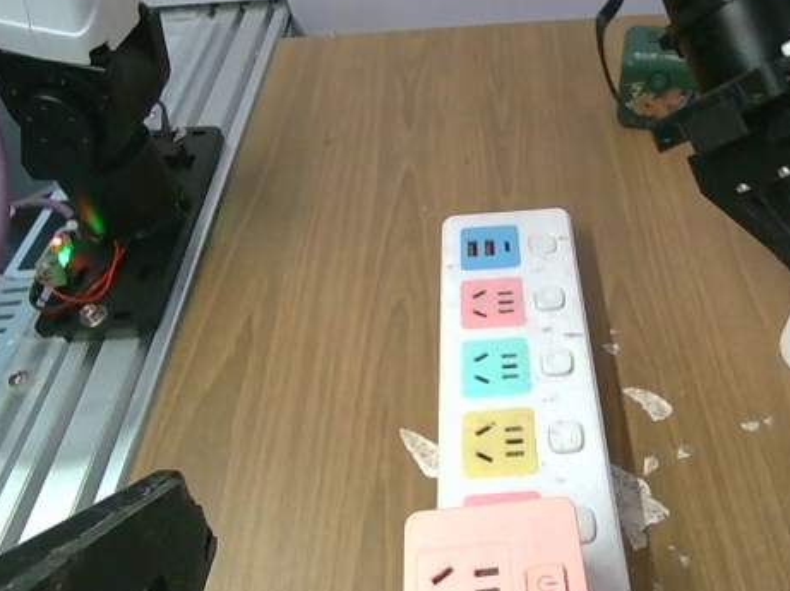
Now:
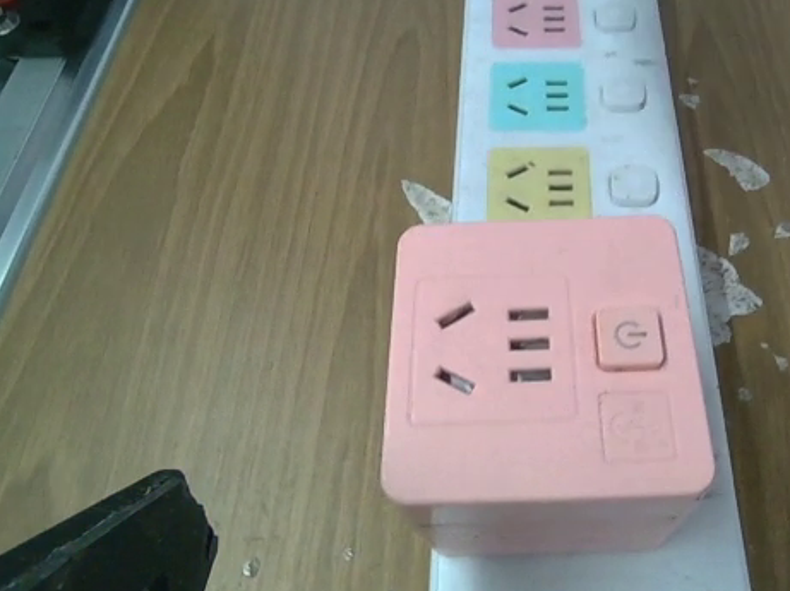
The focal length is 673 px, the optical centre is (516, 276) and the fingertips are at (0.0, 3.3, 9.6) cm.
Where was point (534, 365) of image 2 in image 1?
out of view
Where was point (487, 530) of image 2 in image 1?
out of view
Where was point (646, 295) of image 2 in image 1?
[557, 555]
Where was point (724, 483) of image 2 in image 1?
out of view
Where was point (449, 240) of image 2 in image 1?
[437, 522]
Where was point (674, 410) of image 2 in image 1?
out of view
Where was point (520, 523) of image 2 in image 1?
out of view
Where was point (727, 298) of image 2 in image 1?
[643, 511]
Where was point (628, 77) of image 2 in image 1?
[559, 348]
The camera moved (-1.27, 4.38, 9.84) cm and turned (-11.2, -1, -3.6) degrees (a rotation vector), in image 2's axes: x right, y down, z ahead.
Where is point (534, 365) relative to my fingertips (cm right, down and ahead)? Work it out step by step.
Match in image 1: out of view, so can't triangulate
Depth by eye: about 12.7 cm
Right of the camera = (x - centre x) * depth / focal length = (534 - 516) * 12.7 / 673 = 0.3 cm
Down from the camera = (y - centre y) * depth / focal length = (365 - 276) * 12.7 / 673 = 1.7 cm
Offset = (right, down, depth) - fingertips = (0.3, 1.7, 12.7) - (0.0, 3.3, 9.6) = (0.3, -1.6, 3.1) cm
Is that point where the fingertips would close? no
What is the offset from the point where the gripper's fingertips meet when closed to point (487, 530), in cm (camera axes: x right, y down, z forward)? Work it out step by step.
Match in image 1: out of view, so can't triangulate
Depth by eye: about 13.5 cm
Right of the camera = (x - centre x) * depth / focal length = (487 - 516) * 13.5 / 673 = -0.6 cm
Down from the camera = (y - centre y) * depth / focal length = (530 - 276) * 13.5 / 673 = 5.1 cm
Offset = (right, down, depth) - fingertips = (-0.6, 5.1, 13.5) - (0.0, 3.3, 9.6) = (-0.6, 1.8, 3.9) cm
Is that point where the fingertips would close? no
